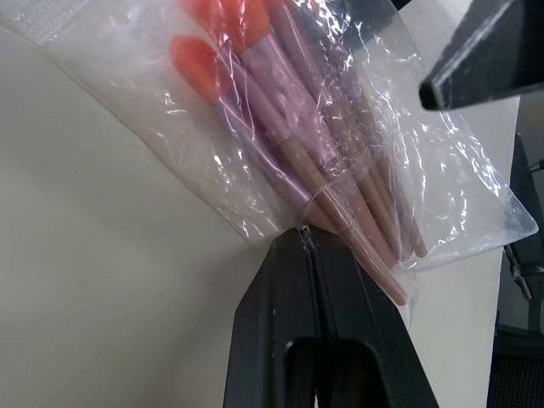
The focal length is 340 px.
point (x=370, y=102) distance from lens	11.7 cm.
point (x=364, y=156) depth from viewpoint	10.4 cm.
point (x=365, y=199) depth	10.3 cm.
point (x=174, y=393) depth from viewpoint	7.4 cm.
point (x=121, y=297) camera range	7.4 cm.
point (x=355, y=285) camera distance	6.6 cm.
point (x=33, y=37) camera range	7.4 cm.
